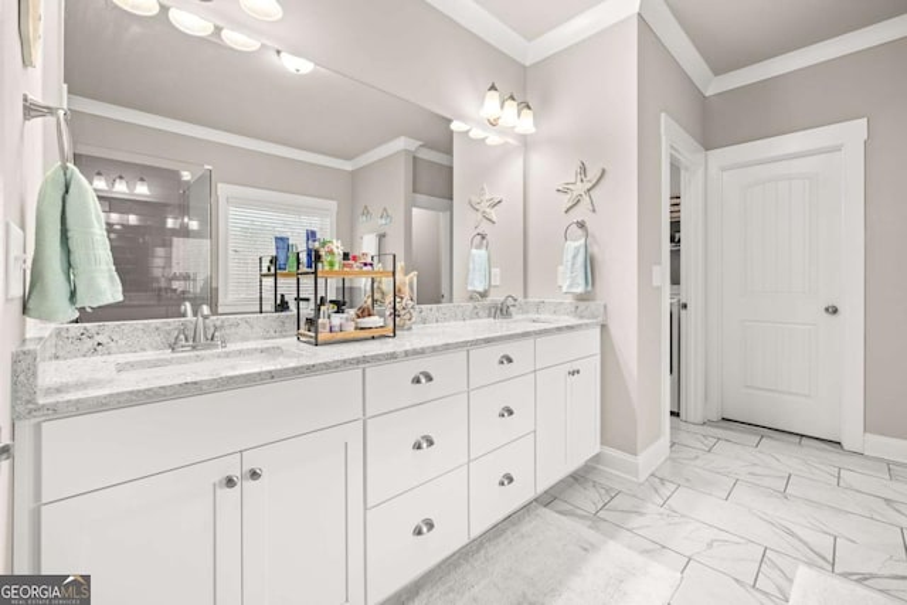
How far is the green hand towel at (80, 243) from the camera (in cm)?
85.4
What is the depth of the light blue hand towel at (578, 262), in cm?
237.7
